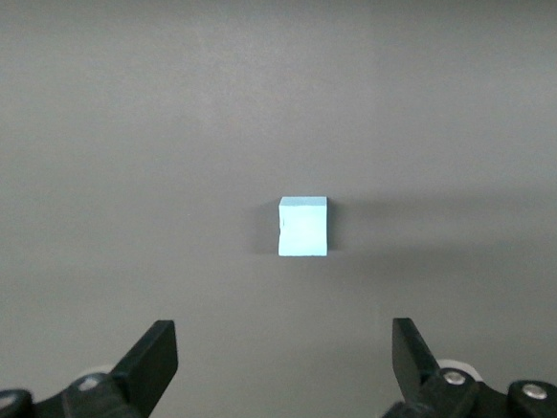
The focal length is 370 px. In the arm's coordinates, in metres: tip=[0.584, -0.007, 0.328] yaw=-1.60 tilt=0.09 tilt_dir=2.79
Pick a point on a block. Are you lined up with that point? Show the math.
Block: at (302, 213)
Going straight down, the gripper lands at: (307, 215)
Gap right in the picture ≈ -0.005 m
Gap up in the picture ≈ 0.003 m
Picture right, in the arm's axes = (cos(yaw), sin(yaw)) = (cos(-1.60), sin(-1.60)) = (-0.029, -1.000)
Picture up, in the arm's axes = (-sin(yaw), cos(yaw)) = (1.000, -0.029)
Move = gap right × picture right + gap up × picture up = -0.005 × (-0.029, -1.000) + 0.003 × (1.000, -0.029) = (0.003, 0.005) m
Goal = tip + move = (0.584, -0.007) + (0.003, 0.005) = (0.587, -0.002) m
Distance to move = √(0.003² + 0.005²) = 0.006 m
Lined up (within 0.02 m)? 0.006 < 0.02, so yes
